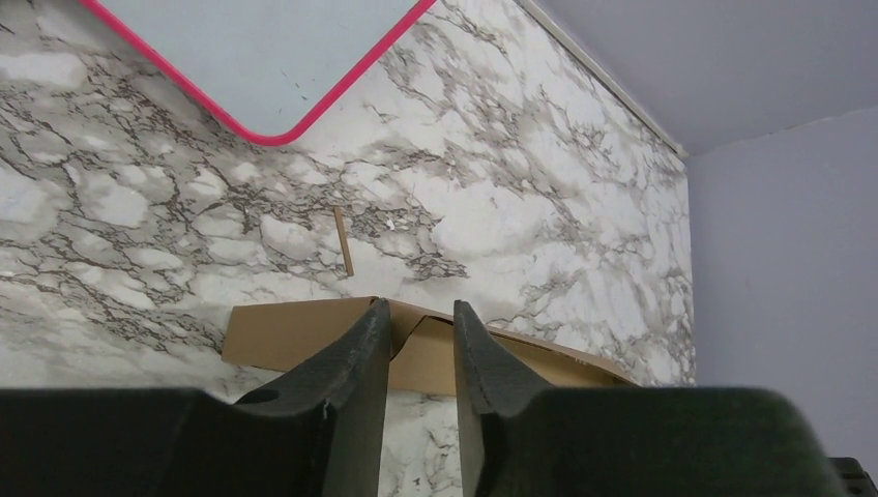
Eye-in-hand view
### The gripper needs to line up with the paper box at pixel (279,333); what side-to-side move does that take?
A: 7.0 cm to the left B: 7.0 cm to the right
A

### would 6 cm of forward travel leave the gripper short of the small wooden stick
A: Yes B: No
A

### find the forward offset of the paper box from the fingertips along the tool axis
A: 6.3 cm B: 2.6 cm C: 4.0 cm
B

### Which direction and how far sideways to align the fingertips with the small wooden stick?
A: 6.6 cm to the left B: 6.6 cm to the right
A

